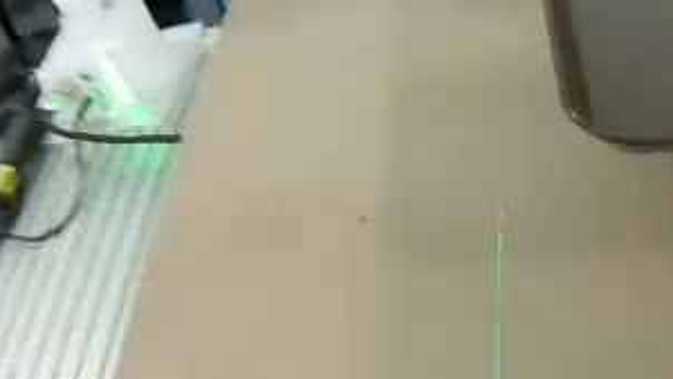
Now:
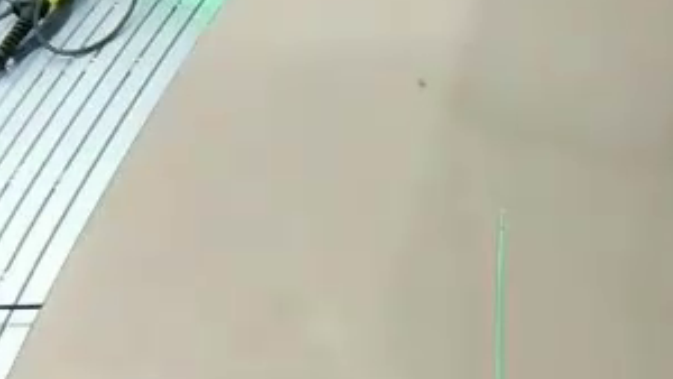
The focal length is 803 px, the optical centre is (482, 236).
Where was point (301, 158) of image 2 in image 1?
[272, 313]
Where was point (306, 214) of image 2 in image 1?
[287, 363]
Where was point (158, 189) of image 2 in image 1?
[155, 366]
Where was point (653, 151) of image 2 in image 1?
[571, 238]
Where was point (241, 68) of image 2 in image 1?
[199, 239]
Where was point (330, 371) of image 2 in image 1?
out of view
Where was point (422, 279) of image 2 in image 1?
out of view
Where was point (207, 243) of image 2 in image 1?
out of view
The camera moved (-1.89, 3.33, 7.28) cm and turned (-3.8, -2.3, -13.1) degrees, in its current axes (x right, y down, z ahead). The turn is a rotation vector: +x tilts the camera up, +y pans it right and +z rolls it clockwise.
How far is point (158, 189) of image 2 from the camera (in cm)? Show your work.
Match in image 1: (155, 366)
Lens distortion: too large to triangulate
Estimated depth: about 47.4 cm
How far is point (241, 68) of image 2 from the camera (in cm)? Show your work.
Match in image 1: (199, 239)
Lens distortion: too large to triangulate
Estimated depth: about 55.1 cm
